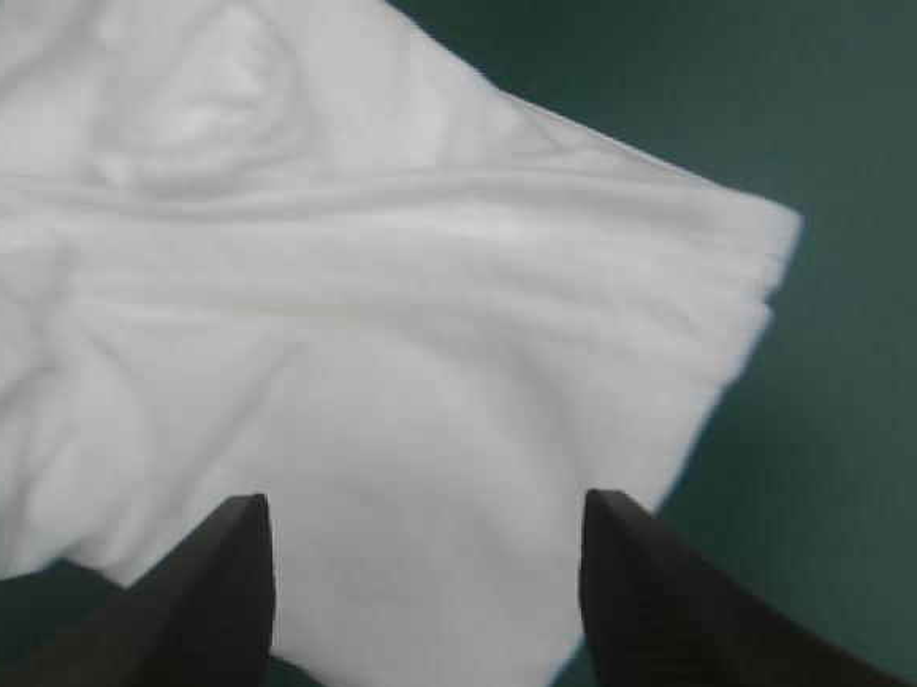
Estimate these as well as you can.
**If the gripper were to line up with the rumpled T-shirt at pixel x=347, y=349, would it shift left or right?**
Left

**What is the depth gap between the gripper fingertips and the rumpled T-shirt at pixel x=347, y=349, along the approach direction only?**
About 11.0 centimetres

